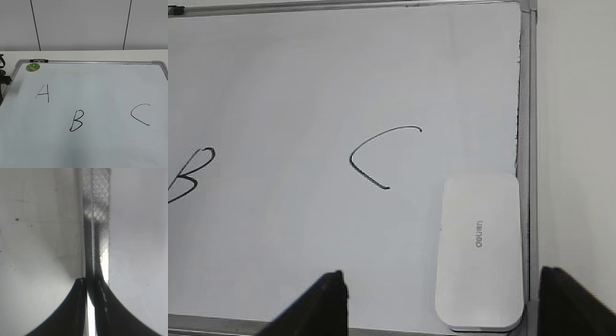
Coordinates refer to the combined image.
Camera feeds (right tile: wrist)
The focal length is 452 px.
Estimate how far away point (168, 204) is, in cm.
43.6
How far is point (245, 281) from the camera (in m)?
0.376
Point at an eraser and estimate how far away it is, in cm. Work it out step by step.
Pixel: (480, 251)
Edge pixels: (438, 253), (522, 253)
Size in pixels = 522 - 438 = 84 px
Actual size ~ 6.3 cm
Depth = focal length * actual size / size in pixels = 452 * 6.3 / 84 = 33.9 cm
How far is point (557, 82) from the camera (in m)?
0.483
